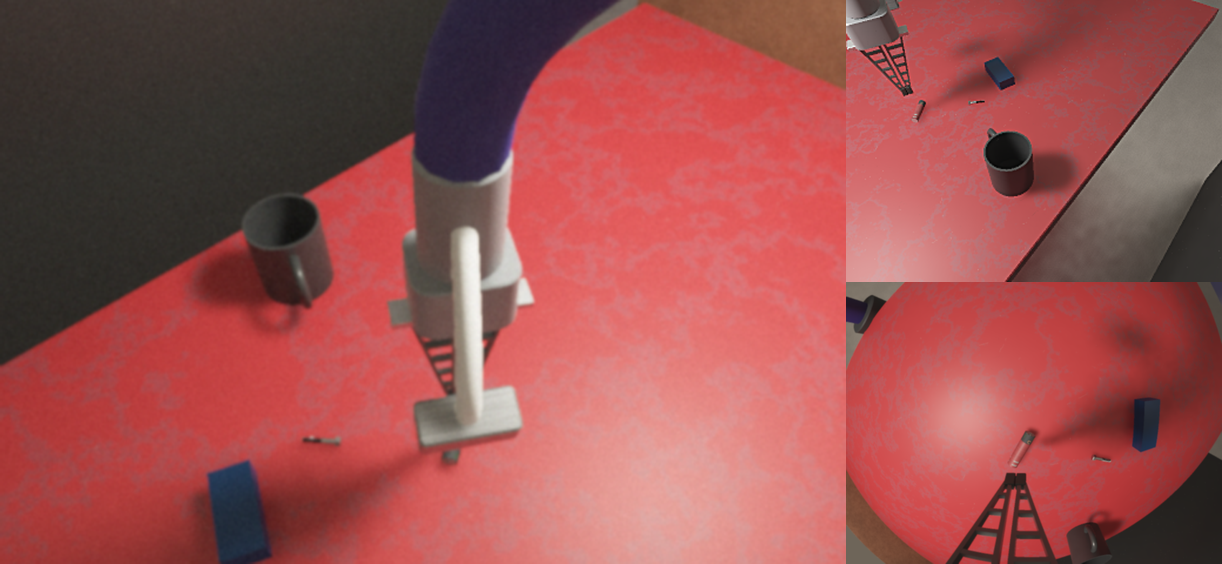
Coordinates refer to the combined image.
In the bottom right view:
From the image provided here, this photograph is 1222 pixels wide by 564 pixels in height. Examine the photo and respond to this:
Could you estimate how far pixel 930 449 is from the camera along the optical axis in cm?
18.8

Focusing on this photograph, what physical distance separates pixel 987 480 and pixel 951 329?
221 millimetres

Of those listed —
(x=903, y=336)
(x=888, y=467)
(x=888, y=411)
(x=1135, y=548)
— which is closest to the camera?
(x=903, y=336)

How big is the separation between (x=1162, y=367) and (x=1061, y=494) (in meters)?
0.27

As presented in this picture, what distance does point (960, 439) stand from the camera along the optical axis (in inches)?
7.29

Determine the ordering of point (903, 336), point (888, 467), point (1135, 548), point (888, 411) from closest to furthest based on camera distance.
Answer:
point (903, 336) → point (888, 411) → point (888, 467) → point (1135, 548)

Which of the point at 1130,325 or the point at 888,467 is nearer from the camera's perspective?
the point at 1130,325

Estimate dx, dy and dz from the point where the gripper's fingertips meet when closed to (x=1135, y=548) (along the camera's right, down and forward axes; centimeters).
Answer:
(39.4, 41.5, 18.3)

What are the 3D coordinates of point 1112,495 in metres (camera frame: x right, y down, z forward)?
(0.145, 0.135, 0.225)

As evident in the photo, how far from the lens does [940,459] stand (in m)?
0.19

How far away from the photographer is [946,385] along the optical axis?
0.17 m

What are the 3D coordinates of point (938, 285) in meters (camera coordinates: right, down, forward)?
(-0.146, -0.210, 0.122)

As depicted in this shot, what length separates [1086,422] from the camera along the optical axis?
0.19 meters

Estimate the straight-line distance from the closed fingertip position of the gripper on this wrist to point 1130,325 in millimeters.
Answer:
248

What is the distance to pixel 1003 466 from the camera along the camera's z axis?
0.20m

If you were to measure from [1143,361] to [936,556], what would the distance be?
797 mm

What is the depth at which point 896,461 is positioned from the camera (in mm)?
193

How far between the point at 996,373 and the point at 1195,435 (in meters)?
0.45

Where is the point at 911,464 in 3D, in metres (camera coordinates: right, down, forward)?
(-0.219, 0.073, 0.194)

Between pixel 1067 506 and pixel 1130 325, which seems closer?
pixel 1130 325

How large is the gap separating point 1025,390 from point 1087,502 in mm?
215

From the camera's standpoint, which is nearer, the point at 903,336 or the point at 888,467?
the point at 903,336

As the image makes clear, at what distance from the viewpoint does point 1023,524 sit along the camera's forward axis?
0.765 ft

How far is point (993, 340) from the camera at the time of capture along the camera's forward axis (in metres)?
0.15

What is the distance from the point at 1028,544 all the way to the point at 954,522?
172mm

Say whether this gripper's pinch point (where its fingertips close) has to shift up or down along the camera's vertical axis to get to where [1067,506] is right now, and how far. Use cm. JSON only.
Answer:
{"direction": "down", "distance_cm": 9.5}

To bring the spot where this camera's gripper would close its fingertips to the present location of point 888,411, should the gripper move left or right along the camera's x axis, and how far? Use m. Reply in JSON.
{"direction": "left", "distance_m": 0.235}
